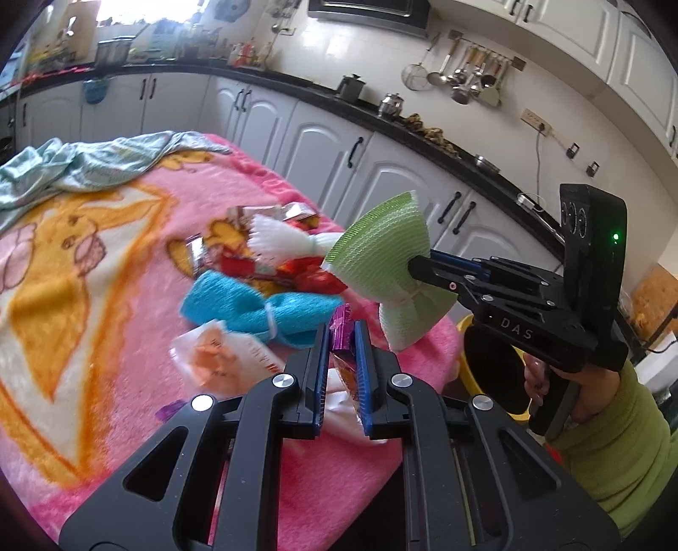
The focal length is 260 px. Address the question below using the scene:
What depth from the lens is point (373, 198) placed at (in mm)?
935

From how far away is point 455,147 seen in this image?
1.123 meters

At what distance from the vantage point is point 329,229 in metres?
0.453

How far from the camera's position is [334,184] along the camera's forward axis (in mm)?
1006

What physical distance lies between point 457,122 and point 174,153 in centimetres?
127.4

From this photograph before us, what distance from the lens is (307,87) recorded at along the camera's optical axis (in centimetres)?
119.1

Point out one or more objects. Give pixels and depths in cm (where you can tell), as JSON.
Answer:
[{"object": "pink blanket", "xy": [127, 263], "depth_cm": 22.4}, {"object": "blue foam net", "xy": [259, 307]}, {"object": "white foam net", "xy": [282, 237]}, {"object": "white printed packet", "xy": [220, 356], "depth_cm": 15.5}, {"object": "yellow bin", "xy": [470, 369]}]

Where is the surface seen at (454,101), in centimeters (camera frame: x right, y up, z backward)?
(60.4, 87.9, -105.6)

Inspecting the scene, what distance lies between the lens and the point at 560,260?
0.611 metres

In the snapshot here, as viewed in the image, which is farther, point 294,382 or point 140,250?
point 140,250

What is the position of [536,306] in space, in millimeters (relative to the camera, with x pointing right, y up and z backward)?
(124, -23, -129)

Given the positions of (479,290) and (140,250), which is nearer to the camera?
(479,290)

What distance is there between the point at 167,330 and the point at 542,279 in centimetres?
32.9

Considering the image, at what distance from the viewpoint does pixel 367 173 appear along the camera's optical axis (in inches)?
35.92

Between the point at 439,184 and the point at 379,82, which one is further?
the point at 379,82

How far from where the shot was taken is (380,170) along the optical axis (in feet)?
2.888

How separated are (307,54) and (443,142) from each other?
1.188 meters

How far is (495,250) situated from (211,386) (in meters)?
0.858
